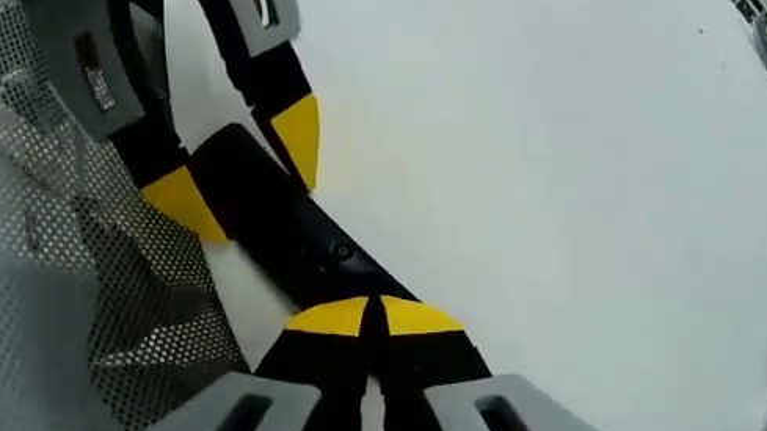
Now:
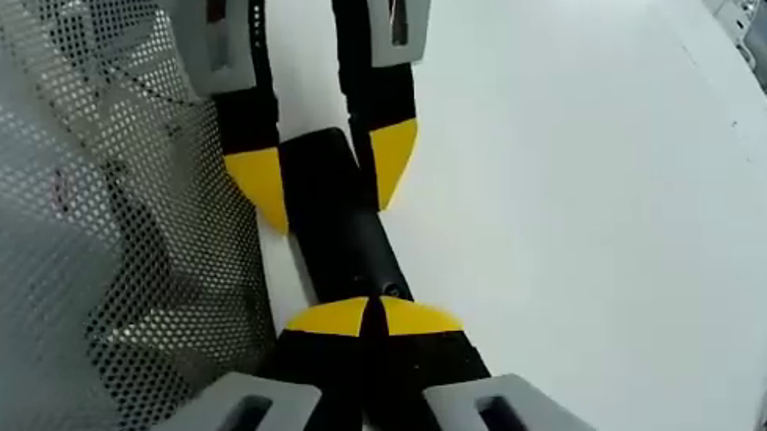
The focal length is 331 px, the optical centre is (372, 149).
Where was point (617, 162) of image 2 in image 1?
[567, 95]
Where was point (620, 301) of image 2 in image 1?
[594, 246]
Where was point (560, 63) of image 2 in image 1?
[488, 2]
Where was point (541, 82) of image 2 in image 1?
[468, 26]
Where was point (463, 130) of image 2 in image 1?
[382, 96]
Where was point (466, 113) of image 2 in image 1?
[384, 77]
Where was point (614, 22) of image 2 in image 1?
out of view
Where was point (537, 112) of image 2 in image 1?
[465, 59]
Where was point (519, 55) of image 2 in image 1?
[440, 3]
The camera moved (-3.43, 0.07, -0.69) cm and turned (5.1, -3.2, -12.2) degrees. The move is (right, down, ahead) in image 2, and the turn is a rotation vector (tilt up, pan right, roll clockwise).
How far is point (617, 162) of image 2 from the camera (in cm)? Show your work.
In image 1: (567, 95)
Lens distortion: too large to triangulate
Depth by eye ≈ 19.5 cm
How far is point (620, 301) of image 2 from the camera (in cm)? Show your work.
In image 1: (594, 246)
Lens distortion: too large to triangulate
Depth by eye ≈ 14.4 cm
